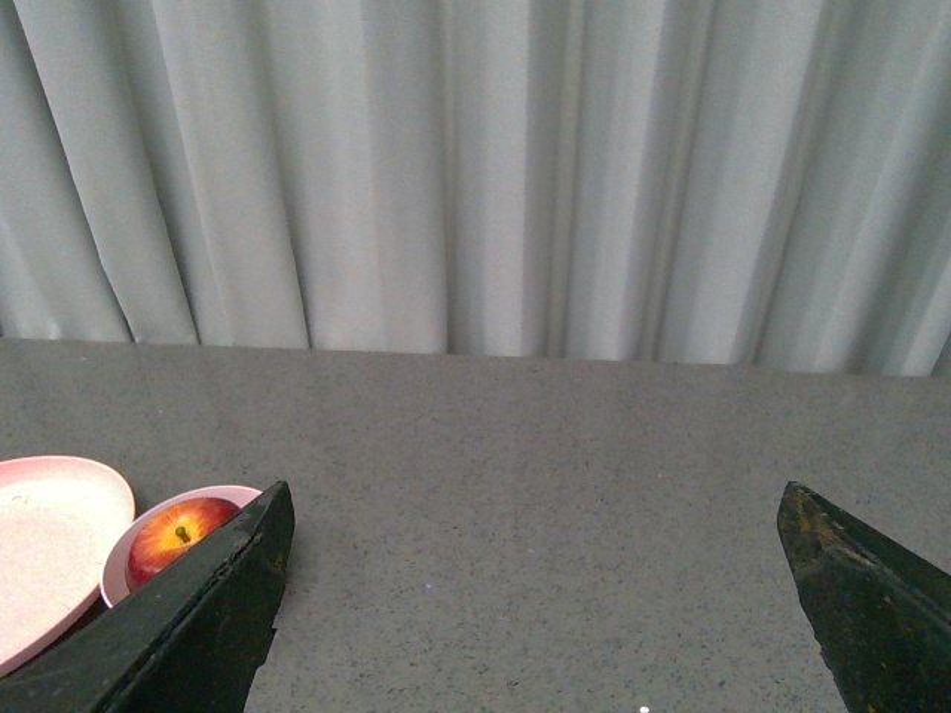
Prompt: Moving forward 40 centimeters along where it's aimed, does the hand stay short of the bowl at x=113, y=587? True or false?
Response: false

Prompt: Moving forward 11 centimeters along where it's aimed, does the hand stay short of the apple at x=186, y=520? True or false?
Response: true

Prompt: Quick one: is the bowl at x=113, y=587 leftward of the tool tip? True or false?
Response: true

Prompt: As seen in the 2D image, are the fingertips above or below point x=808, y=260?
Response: below

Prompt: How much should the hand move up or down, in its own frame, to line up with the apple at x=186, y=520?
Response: 23.2 centimeters down

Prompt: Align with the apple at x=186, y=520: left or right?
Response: left

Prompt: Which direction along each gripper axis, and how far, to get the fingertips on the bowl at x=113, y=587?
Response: 25.4 centimeters left, then 26.1 centimeters down, then 19.1 centimeters forward

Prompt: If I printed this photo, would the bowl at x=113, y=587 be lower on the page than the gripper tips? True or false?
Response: true

